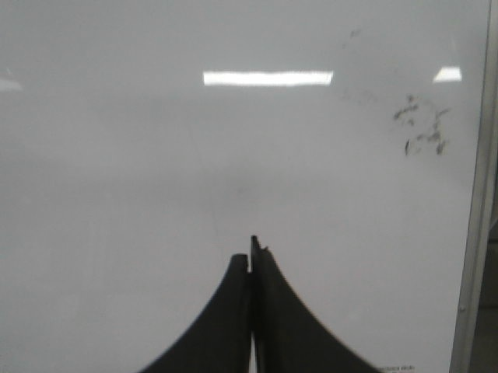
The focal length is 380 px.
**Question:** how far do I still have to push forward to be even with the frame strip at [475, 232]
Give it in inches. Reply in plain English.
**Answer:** The remaining forward travel before the fingers are even with the frame strip at [475, 232] is 8.6 inches.

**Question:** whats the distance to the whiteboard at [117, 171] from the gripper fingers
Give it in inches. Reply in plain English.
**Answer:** Distance from the fingertips to the whiteboard at [117, 171]: 10.4 inches.

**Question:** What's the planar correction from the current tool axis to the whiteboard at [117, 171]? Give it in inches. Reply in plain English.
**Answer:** The sideways and vertical offset from the gripper's axis to the whiteboard at [117, 171] is 4.7 inches to the left and 1.8 inches down.

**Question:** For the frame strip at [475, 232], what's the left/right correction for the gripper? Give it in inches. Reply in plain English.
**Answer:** To line the gripper up with the frame strip at [475, 232], it needs to move 8.4 inches to the right.

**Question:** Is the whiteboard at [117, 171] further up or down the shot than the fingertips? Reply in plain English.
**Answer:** In the shot, the whiteboard at [117, 171] appears further up.

